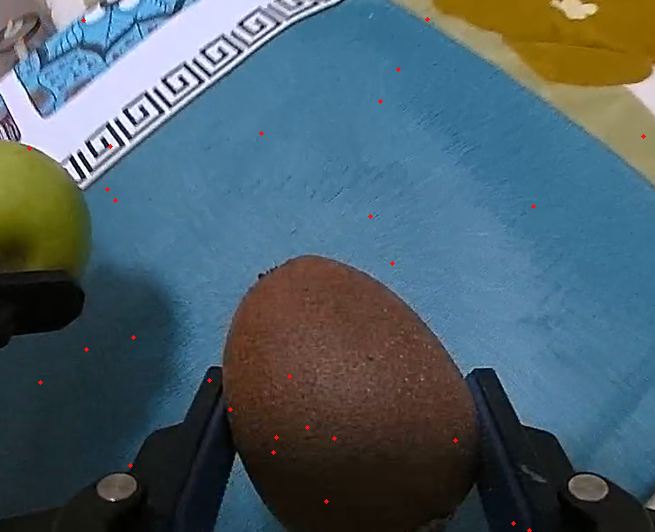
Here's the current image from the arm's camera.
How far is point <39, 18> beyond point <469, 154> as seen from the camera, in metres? 0.862 meters
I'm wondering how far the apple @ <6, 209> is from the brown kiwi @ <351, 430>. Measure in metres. 0.105 meters
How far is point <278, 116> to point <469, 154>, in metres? 0.086 meters
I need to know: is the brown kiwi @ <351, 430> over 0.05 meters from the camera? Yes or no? yes
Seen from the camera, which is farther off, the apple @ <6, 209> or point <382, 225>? point <382, 225>
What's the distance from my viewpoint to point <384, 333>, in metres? 0.101 meters
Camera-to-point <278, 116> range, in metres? 0.236 meters
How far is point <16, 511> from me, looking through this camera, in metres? 0.185 meters
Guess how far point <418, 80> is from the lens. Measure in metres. 0.232 meters
